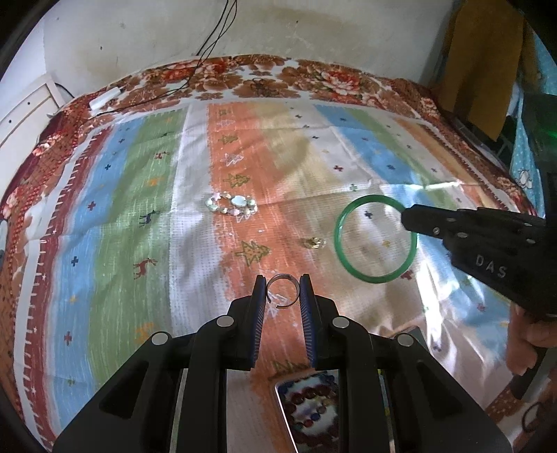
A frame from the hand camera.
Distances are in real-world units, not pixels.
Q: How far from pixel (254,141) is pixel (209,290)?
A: Around 31 cm.
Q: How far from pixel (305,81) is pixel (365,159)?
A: Around 51 cm.
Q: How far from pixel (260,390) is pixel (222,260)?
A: Around 15 cm.
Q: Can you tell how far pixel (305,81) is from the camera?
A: 69 cm from the camera.
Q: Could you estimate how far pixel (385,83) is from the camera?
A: Its depth is about 79 cm.
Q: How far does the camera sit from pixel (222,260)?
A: That's 25 cm.
